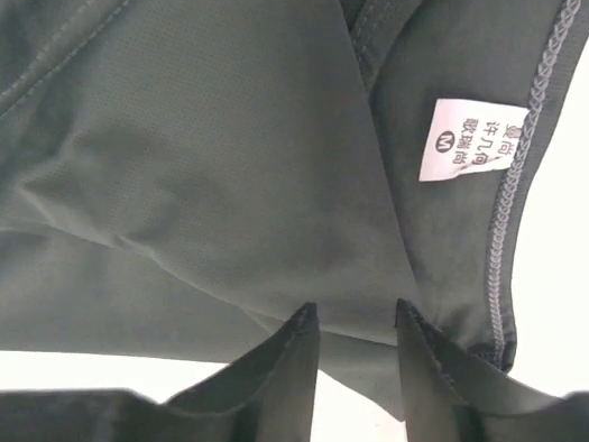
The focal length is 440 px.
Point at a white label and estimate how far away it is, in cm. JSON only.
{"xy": [475, 135], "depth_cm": 11.9}
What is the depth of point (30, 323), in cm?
17.7
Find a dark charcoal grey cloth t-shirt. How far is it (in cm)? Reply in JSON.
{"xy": [213, 143], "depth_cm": 13.0}
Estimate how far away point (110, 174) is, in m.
0.133
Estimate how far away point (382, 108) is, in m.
0.120
